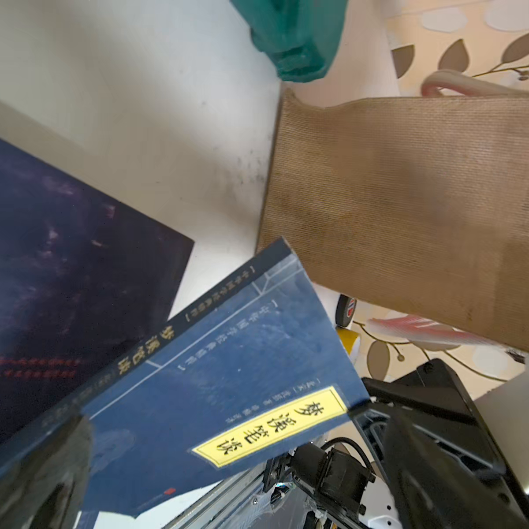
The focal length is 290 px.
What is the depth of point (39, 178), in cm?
13.2
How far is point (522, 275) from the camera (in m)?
0.229
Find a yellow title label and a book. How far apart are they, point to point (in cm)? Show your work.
Yellow title label: at (317, 406), depth ≈ 17.1 cm
Book: at (5, 278), depth ≈ 13.0 cm
Gap across the image ≈ 16.5 cm
Depth gap = 17.1 - 13.0 = 4.1 cm
Straight-line distance = √(gap across the image² + depth gap²) = √(16.5² + 4.1²) = 17.0 cm
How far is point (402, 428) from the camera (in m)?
0.085
